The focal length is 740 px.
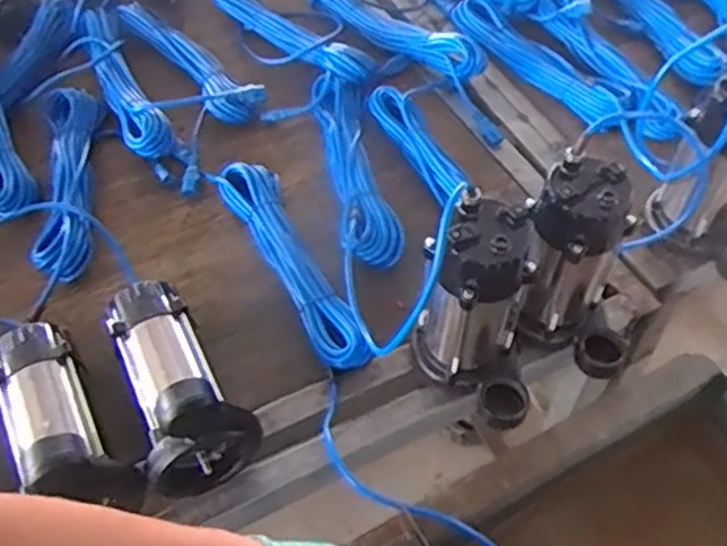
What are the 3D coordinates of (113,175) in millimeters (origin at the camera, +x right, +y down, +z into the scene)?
(-354, -138, 1047)

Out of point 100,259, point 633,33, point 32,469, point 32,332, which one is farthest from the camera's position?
point 633,33

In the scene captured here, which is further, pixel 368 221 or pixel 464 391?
pixel 368 221

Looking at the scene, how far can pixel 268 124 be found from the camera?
3.697ft

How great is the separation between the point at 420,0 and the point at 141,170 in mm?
603

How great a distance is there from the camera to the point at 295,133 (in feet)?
3.653

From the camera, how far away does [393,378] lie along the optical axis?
0.868 m

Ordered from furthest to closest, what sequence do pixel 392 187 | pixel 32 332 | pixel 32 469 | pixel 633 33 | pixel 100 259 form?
pixel 633 33 > pixel 392 187 > pixel 100 259 > pixel 32 332 > pixel 32 469

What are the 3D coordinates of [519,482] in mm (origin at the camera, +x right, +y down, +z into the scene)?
(165, 221, 786)

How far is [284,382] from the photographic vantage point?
86.1 cm

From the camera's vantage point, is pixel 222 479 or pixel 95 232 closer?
pixel 222 479

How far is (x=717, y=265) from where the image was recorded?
38.05 inches

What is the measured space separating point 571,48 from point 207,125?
1.967ft

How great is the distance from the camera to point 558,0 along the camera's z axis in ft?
4.088

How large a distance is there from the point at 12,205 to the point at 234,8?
516mm

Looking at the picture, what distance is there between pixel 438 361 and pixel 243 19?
0.732 m

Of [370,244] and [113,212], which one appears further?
[113,212]

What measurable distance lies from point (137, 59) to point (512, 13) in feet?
2.050

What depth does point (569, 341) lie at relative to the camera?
0.876 meters

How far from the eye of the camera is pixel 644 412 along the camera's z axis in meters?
0.848

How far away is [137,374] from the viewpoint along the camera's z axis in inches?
31.87

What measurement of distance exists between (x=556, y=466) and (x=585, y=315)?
18.1cm

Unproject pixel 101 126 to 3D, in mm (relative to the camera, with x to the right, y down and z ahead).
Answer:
(-383, -213, 1081)
